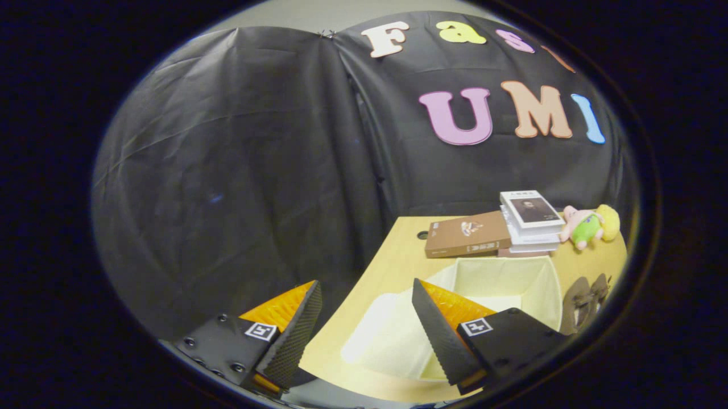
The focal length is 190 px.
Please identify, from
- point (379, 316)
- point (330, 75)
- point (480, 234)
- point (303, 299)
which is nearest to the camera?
point (303, 299)

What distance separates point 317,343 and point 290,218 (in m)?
0.426

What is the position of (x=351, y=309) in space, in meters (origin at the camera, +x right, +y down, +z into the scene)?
(-0.046, 0.297, 0.432)

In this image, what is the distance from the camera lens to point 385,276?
0.533m

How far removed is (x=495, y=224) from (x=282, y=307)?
0.622 metres

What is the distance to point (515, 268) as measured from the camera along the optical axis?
25.1 centimetres

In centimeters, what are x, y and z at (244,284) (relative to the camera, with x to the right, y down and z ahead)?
(-35.2, 23.7, 40.4)

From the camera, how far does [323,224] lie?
0.657 m

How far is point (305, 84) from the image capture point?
0.545m

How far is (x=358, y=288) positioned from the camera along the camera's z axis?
0.512 m

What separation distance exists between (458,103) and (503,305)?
2.886 ft

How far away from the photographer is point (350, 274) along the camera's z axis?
754mm

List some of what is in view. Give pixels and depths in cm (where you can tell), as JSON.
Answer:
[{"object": "wooden table", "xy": [398, 255], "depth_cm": 61.9}, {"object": "brown book", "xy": [469, 234], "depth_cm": 52.2}, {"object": "cream fabric storage box", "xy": [515, 284], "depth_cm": 26.6}, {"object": "plush doll", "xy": [591, 226]}]

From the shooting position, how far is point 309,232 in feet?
1.989

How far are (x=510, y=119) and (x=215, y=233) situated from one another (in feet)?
3.847

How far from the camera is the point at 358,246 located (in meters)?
0.841

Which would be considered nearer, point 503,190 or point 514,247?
point 514,247

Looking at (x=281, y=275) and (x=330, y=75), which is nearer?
(x=281, y=275)
